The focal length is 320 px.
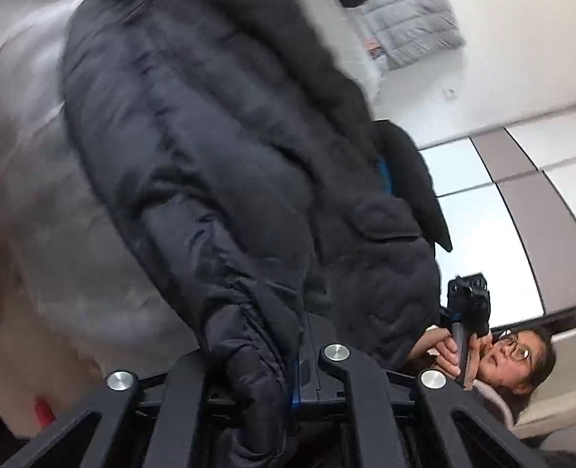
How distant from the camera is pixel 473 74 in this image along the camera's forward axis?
1.71 m

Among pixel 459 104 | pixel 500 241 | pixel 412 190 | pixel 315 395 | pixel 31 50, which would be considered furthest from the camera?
pixel 459 104

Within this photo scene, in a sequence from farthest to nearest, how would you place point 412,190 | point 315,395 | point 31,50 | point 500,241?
point 500,241, point 412,190, point 31,50, point 315,395

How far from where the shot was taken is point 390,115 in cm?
211.1

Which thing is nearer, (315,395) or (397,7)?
(315,395)

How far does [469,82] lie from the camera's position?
5.763 ft

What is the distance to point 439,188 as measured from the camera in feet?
5.51

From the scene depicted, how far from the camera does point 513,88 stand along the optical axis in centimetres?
164.2

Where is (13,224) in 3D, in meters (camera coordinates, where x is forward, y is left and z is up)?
(0.139, 0.167, 0.002)

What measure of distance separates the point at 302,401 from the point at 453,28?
89.54 inches

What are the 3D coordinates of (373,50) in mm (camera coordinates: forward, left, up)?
(1531, -500, 1030)

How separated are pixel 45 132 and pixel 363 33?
194.2cm

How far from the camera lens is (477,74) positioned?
66.78 inches

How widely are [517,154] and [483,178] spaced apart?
1.102ft

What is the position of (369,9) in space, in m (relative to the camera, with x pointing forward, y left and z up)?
(1.561, -0.534, 1.380)

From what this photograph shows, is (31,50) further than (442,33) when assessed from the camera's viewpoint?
No

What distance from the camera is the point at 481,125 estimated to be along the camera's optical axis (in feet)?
6.28

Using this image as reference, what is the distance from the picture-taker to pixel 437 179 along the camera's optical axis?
1.77 meters

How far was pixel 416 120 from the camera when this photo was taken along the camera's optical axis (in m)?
2.07

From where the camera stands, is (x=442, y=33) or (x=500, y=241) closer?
(x=500, y=241)

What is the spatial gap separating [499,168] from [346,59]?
53.26 inches

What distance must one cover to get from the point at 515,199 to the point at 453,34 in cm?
115.7

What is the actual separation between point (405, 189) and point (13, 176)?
2.693ft
